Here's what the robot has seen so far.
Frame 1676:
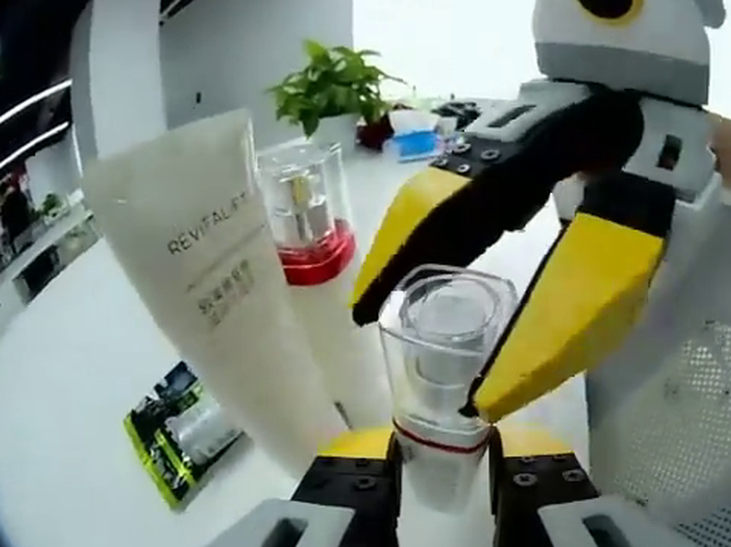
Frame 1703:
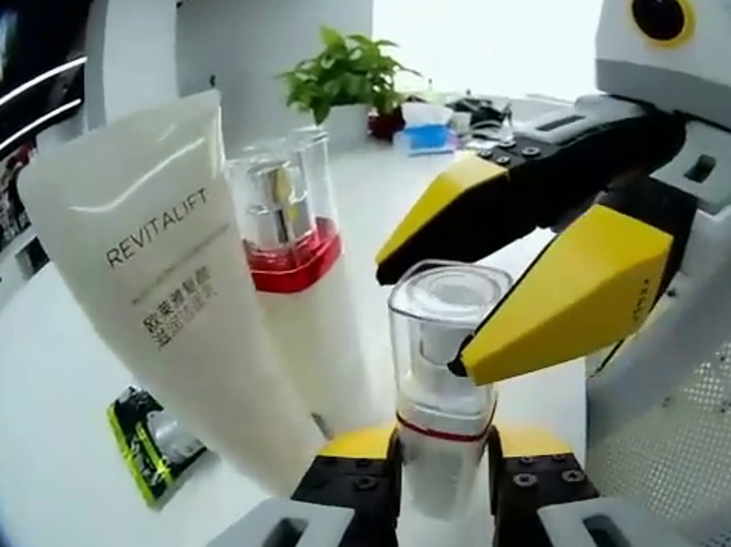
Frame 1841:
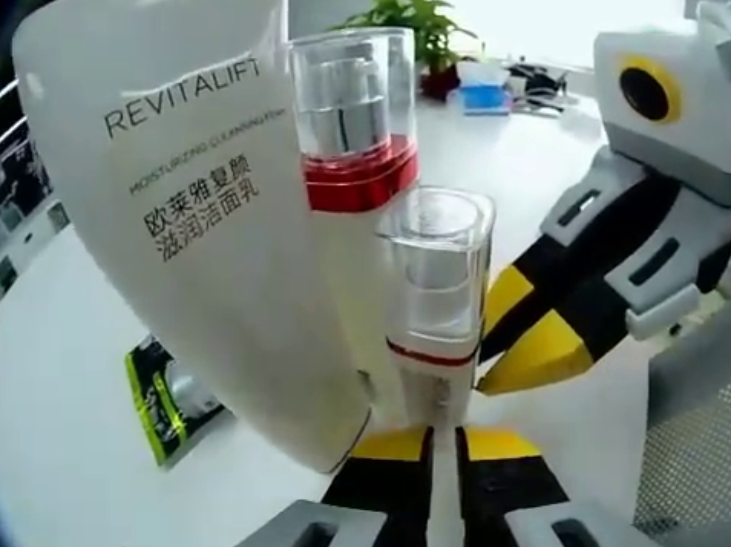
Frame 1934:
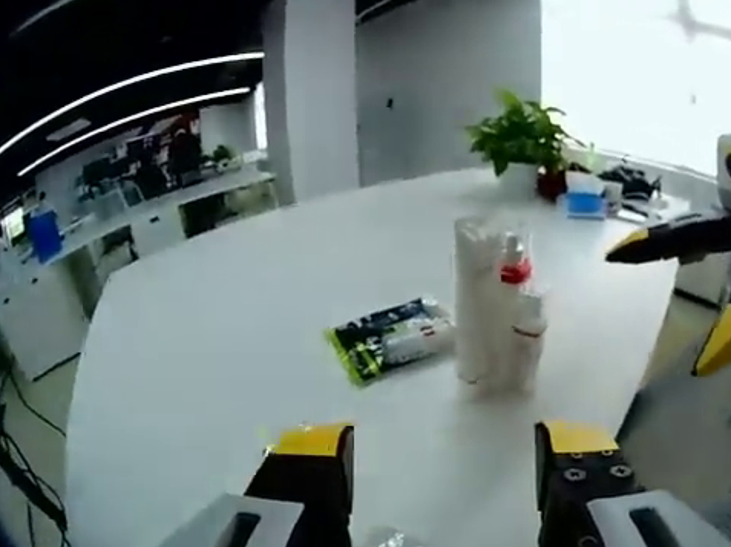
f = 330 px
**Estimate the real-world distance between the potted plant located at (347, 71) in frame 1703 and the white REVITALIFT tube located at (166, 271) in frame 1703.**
35.6 in or so.

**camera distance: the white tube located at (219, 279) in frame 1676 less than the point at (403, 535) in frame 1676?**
yep

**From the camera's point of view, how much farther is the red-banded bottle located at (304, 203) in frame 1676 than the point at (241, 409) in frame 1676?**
Roughly 0.9 in.

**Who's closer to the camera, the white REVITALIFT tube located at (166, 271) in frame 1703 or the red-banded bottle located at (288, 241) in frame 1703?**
It's the white REVITALIFT tube.

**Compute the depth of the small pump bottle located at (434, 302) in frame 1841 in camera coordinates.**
The camera is 3.1 in from the small pump bottle located at (434, 302) in frame 1841.

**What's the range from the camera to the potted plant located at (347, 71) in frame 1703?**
30.7 in, roughly.

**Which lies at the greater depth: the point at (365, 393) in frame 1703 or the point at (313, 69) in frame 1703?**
The farther one is the point at (313, 69) in frame 1703.

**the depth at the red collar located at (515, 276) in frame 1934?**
The camera is 10.1 in from the red collar located at (515, 276) in frame 1934.

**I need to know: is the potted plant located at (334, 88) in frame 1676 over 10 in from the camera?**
yep

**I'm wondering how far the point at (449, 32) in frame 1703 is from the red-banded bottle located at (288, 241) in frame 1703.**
Estimated: 90.0 in.

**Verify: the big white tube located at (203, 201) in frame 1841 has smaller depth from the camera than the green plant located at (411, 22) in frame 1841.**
yep

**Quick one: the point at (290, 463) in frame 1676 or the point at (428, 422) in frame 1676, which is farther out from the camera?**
I think the point at (290, 463) in frame 1676.

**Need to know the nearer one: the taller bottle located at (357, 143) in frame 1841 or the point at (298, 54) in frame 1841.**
The point at (298, 54) in frame 1841 sits closer.

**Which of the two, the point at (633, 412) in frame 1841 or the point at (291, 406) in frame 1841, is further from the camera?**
It would be the point at (633, 412) in frame 1841.

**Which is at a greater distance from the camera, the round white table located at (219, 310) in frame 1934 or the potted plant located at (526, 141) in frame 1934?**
The potted plant, by depth.

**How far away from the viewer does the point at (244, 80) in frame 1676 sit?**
Approximately 88.3 in.

